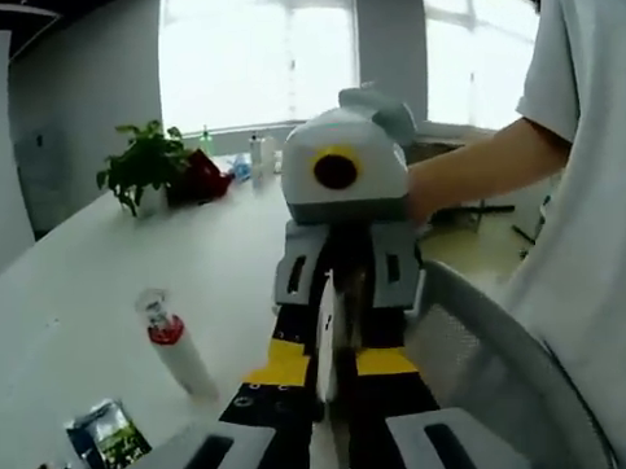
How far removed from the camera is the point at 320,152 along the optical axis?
0.142m

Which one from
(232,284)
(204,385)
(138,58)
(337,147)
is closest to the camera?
(337,147)

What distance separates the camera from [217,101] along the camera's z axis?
6.970 feet

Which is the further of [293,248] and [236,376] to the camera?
[236,376]

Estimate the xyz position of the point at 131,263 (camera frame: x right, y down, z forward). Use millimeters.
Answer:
(-475, 81, 607)

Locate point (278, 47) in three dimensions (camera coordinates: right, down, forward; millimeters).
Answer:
(-301, -1599, 1950)

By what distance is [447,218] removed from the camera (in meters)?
2.599

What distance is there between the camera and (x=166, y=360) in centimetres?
26.1

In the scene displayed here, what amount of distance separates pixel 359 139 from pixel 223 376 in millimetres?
359

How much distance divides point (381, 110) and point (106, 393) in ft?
1.615

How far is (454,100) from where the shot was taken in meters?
2.176

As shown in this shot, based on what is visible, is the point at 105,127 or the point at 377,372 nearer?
the point at 377,372

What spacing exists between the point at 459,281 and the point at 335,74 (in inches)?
92.61

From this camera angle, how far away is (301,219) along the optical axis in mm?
186

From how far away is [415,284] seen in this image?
14.2 cm

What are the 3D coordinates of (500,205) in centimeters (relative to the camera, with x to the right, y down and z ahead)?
(217.0, -31.6, 262.9)

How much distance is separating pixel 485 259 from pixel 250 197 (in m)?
1.886

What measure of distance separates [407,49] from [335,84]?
2.507ft

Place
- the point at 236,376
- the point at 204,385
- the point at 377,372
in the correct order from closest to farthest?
1. the point at 377,372
2. the point at 204,385
3. the point at 236,376

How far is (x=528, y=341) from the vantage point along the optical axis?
148mm

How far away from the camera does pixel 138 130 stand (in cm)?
84.4

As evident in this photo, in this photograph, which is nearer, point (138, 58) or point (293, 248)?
point (293, 248)

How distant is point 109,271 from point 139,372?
37.5cm
